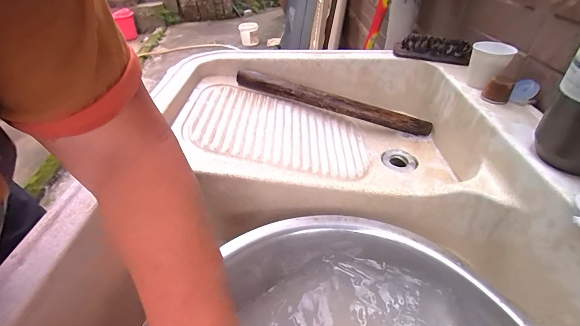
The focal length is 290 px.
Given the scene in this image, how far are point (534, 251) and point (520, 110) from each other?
0.708ft

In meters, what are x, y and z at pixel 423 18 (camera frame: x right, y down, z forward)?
(0.370, -0.401, 0.800)

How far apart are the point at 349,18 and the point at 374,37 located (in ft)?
3.999

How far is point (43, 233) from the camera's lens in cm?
26.7

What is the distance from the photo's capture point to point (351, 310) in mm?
350

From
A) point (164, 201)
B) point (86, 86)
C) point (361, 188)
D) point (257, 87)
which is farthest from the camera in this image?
point (257, 87)

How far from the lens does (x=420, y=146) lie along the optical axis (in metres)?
0.561

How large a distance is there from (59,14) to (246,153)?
314mm

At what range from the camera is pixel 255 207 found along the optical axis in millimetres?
420

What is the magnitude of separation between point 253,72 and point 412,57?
332mm

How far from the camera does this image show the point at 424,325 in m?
0.321

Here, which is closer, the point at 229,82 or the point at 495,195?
the point at 495,195

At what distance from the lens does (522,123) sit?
1.310 feet

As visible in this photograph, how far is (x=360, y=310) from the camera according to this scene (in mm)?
348

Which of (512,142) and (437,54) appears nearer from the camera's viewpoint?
(512,142)

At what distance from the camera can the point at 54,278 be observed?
241mm

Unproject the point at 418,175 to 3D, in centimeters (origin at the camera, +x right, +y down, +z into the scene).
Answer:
(22.3, 2.2, 50.2)

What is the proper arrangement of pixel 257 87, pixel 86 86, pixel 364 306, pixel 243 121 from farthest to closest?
1. pixel 257 87
2. pixel 243 121
3. pixel 364 306
4. pixel 86 86

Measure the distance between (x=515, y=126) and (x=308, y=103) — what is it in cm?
34.8

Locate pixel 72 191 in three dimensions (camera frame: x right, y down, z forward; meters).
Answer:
(-0.230, 0.030, 0.306)

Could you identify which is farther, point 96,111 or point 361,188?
point 361,188

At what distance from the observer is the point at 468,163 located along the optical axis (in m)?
0.449

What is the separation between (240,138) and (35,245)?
29.4cm
